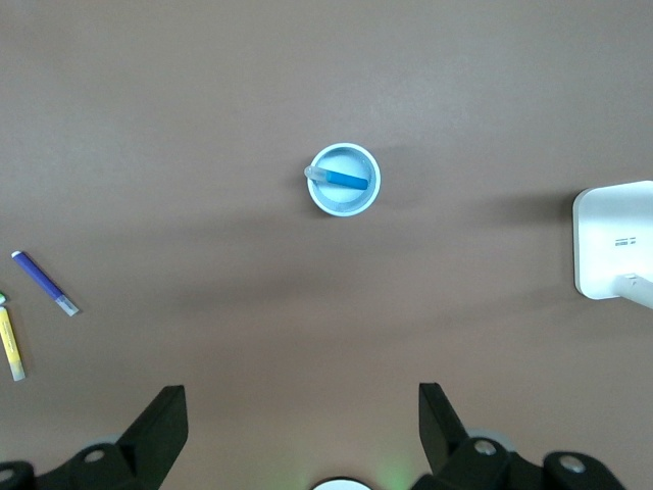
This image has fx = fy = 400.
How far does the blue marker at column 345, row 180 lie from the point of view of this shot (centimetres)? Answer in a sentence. Judging by eye, the blue marker at column 345, row 180 is 52.4cm from the camera.
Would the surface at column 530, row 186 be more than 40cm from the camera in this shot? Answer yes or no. Yes
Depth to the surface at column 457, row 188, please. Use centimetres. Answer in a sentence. The surface at column 457, row 188 lies at roughly 57.6cm from the camera.
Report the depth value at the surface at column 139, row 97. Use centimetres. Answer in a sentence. The distance between the lens and the surface at column 139, row 97 is 56.9cm.
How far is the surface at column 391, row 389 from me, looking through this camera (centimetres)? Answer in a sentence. From the lens, the surface at column 391, row 389 is about 65.4cm away.
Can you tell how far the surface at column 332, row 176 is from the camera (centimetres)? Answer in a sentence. From where the picture was taken, the surface at column 332, row 176 is about 49.9cm away.
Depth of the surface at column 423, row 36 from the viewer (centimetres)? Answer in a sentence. Judging by eye, the surface at column 423, row 36 is 53.3cm from the camera.
